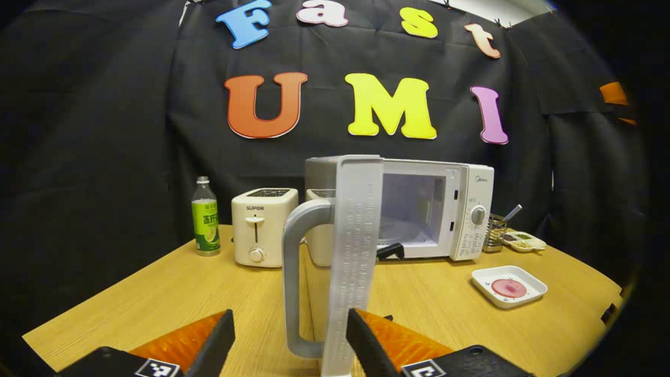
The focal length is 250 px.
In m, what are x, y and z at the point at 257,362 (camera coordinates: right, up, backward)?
(-0.078, -0.219, -0.191)

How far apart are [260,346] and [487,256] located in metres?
0.575

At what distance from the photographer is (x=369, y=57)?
846 millimetres

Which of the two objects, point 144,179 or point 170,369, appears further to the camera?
point 144,179

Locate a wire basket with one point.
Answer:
[496,232]

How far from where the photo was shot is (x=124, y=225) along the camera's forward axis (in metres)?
0.568

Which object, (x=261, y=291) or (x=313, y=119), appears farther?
(x=313, y=119)

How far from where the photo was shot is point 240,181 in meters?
0.796

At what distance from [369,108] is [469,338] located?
32.60 inches

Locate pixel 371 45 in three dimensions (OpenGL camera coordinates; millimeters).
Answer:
(177, 675, -844)

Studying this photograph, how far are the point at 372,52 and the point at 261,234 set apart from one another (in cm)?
89.4

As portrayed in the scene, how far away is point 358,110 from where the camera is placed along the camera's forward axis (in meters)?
0.841

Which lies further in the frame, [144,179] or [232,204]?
[144,179]

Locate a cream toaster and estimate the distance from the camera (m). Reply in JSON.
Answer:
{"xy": [263, 226], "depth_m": 0.436}

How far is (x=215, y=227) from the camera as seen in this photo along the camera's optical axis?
496mm

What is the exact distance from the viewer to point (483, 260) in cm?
49.5

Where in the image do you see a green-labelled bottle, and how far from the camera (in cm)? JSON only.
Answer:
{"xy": [205, 217], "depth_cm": 47.6}

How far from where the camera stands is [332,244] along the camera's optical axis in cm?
14.8

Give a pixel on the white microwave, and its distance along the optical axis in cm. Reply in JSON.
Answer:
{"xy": [467, 196], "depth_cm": 43.9}

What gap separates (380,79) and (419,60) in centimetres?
22.6

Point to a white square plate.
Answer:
(509, 287)

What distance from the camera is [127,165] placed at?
580 millimetres
